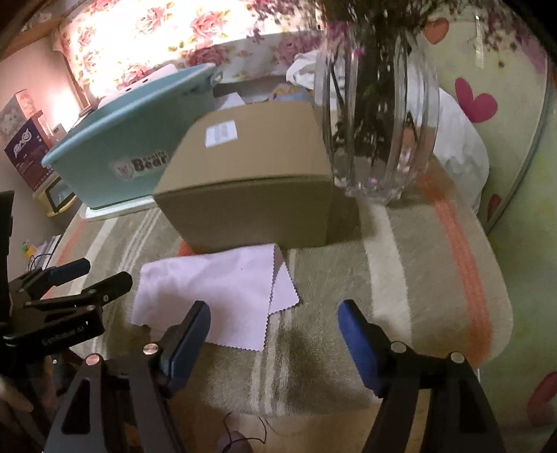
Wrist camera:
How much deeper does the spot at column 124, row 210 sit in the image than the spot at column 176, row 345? roughly 22.3 cm
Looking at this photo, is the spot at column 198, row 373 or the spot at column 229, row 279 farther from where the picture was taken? the spot at column 229, row 279
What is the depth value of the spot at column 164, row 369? roughly 6.1 cm
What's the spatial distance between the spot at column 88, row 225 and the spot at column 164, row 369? roughly 39.8 cm
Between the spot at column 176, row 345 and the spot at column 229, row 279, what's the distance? roughly 12.5 cm
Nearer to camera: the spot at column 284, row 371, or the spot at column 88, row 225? the spot at column 284, row 371
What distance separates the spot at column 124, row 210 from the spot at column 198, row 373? roughly 27.8 cm
